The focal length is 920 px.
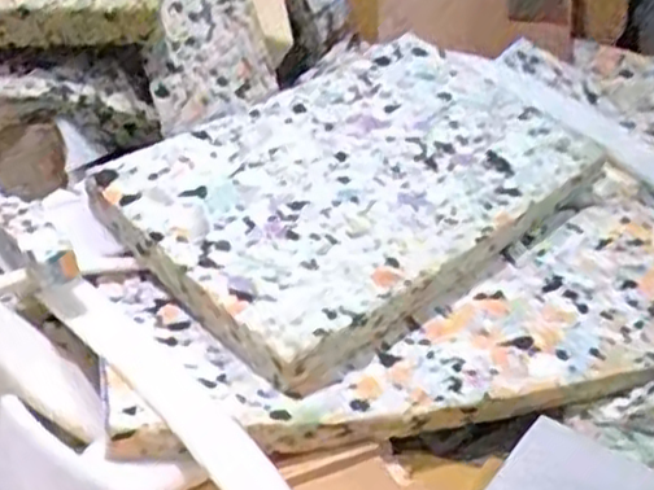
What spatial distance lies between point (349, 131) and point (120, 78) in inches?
12.52

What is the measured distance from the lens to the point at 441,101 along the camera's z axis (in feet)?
3.11

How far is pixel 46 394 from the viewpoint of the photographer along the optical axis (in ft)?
2.26

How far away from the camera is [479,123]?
917 millimetres

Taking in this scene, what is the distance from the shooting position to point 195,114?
1029 mm

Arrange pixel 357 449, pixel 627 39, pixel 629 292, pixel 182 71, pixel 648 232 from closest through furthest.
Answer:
pixel 357 449 < pixel 629 292 < pixel 648 232 < pixel 182 71 < pixel 627 39

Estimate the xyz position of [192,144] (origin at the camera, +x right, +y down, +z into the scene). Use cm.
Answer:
(-12.8, -9.6, 87.8)

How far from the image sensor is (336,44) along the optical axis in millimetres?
1215

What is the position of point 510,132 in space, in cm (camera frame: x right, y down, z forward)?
(19.1, -11.7, 94.9)

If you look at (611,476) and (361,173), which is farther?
(361,173)

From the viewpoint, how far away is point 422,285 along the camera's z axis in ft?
2.54

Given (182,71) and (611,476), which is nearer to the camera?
(611,476)

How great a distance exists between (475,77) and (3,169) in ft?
1.72

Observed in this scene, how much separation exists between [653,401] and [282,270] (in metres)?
0.32

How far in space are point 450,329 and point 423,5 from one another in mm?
535

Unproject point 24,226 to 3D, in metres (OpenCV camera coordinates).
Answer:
(-0.254, -0.016, 0.773)

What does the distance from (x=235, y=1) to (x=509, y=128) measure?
34.9 centimetres

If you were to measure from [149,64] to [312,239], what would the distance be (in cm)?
38.7

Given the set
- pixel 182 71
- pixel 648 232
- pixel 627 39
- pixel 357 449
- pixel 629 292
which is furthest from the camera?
pixel 627 39

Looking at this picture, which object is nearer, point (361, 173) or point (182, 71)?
point (361, 173)

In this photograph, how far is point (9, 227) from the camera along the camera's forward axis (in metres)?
0.77

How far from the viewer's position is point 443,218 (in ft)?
2.71

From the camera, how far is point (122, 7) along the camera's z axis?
0.99 m
